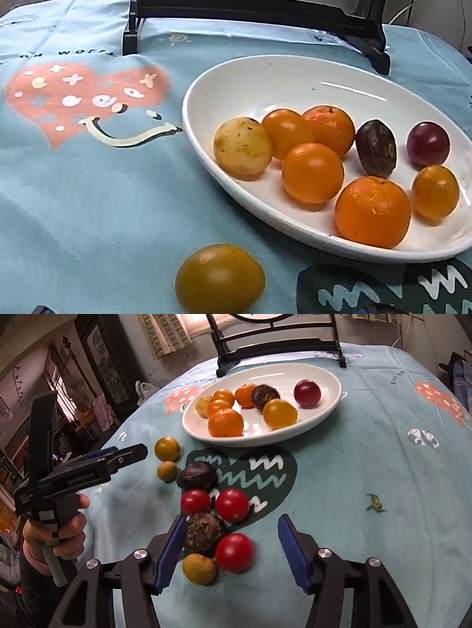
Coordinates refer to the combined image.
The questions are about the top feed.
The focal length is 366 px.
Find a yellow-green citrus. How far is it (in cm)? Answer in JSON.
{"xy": [218, 282], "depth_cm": 15.7}
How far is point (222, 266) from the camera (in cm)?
16.0
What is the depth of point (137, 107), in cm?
29.9
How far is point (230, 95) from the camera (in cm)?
30.6
